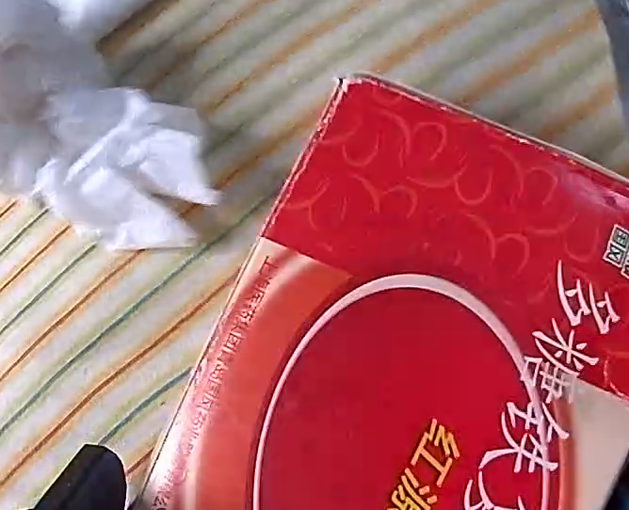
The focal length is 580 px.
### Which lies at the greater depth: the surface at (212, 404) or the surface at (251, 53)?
the surface at (251, 53)

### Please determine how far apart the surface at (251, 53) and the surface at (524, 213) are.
approximately 6.7 cm

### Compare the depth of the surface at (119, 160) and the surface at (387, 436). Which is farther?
the surface at (119, 160)

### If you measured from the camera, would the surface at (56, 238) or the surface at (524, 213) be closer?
the surface at (524, 213)

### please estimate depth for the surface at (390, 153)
approximately 10.2 cm

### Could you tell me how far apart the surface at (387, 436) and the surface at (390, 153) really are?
approximately 4.9 cm

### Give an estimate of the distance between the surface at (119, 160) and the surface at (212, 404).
approximately 5.5 cm

